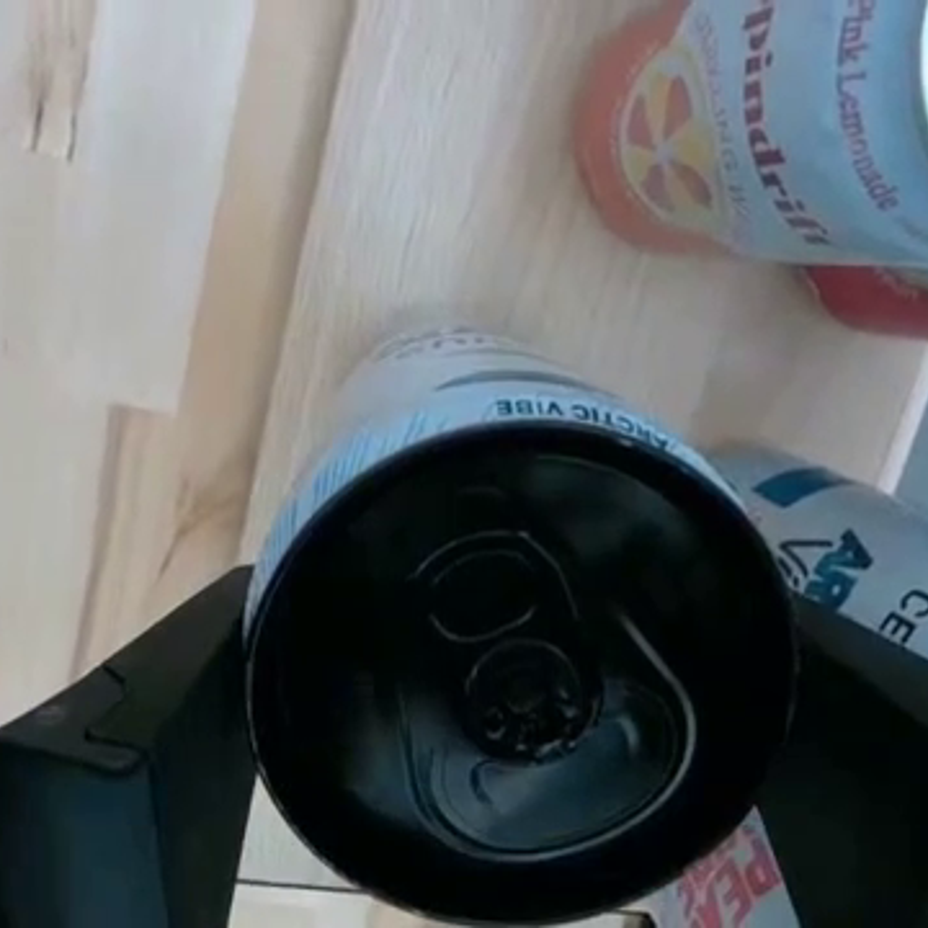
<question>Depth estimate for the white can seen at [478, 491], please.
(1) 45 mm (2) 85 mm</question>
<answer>(2) 85 mm</answer>
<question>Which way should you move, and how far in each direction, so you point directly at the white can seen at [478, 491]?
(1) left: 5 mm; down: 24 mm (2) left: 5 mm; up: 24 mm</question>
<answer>(2) left: 5 mm; up: 24 mm</answer>
